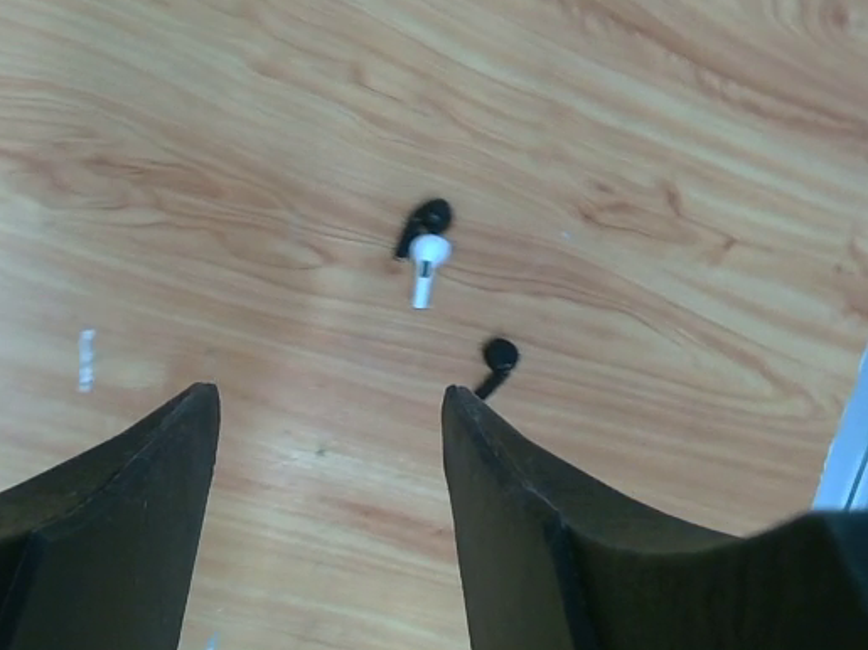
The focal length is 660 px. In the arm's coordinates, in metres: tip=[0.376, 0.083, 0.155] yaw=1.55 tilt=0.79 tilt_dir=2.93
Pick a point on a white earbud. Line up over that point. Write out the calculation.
White earbud: at (432, 250)
Going straight down, the gripper lands at: (280, 333)
Error right in the picture ~ 0.064 m
Error up in the picture ~ 0.037 m
Picture right, in the arm's axes = (cos(yaw), sin(yaw)) = (cos(1.55), sin(1.55)) = (0.021, 1.000)
Picture up, in the arm's axes = (-sin(yaw), cos(yaw)) = (-1.000, 0.021)
Move = error right * picture right + error up * picture up = 0.064 * (0.021, 1.000) + 0.037 * (-1.000, 0.021) = (-0.036, 0.065) m
Target = tip + move = (0.376, 0.083) + (-0.036, 0.065) = (0.340, 0.148) m
Distance to move = sqrt((-0.036)**2 + 0.065**2) = 0.074 m
Lined up before the move (within 0.02 m)? 0.074 >= 0.02, so no
